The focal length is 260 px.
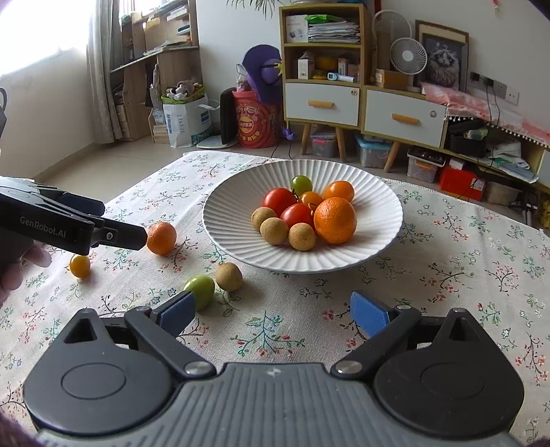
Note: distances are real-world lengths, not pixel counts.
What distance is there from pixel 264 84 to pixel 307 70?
0.843 feet

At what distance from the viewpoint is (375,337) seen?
0.227 ft

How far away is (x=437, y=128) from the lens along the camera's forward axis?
33.49 inches

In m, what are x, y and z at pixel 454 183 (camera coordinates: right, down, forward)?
(0.830, -0.226, 0.935)

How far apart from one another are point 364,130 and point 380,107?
0.136 m

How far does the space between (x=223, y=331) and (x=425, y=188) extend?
0.347 metres

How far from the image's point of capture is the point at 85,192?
1.223 m

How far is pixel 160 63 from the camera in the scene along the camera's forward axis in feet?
4.230

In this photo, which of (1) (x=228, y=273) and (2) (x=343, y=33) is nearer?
(1) (x=228, y=273)

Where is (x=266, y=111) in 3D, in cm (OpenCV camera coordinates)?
(-3.1, -66.2, 128.7)

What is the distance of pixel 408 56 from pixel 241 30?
3.175ft

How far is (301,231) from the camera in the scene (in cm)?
22.4

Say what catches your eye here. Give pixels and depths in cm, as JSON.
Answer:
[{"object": "small yellow tomato", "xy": [80, 265], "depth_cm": 23.4}, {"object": "longan", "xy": [229, 276], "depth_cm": 21.6}, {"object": "white ribbed bowl", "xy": [227, 213], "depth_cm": 27.1}, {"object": "loose mandarin", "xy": [162, 238], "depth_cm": 25.6}, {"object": "green fruit", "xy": [200, 287], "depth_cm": 20.4}, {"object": "floral cloth", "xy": [464, 261], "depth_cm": 23.3}]

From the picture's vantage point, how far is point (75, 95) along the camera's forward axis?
4.797 ft

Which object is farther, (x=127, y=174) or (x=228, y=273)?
(x=127, y=174)

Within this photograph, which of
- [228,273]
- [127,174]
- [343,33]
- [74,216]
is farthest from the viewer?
[127,174]

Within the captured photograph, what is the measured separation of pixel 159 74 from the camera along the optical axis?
1330 mm

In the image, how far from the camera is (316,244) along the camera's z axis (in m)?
0.243
